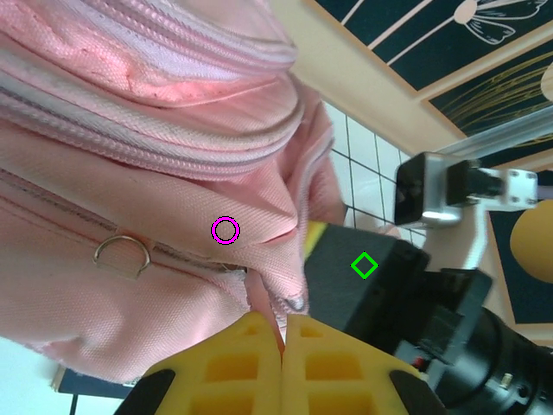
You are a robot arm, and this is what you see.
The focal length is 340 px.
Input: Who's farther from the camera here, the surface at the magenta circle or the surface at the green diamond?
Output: surface at the green diamond
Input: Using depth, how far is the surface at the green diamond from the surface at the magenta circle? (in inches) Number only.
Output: 2.8
